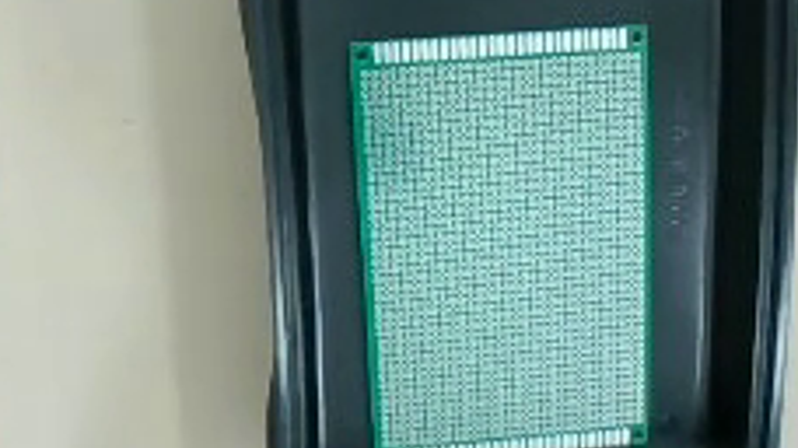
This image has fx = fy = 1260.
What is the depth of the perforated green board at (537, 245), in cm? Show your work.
Real span: about 7.8 cm
Edges: (365, 256), (648, 239)
Apparent span = sqrt((648 - 365)^2 + (256 - 239)^2) = 284 px
Distance from the camera = focal length * real span / apparent span = 1260 * 7.8 / 284 = 34.6 cm
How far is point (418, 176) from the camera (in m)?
0.328
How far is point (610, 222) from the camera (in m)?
0.330
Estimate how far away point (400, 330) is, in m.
0.340
